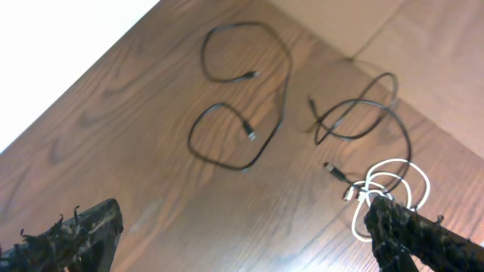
(1) Euclidean distance, fingertips → the small plug at [249, 131]? A rough figure will do. Tell me briefly.
Solution: roughly 39 cm
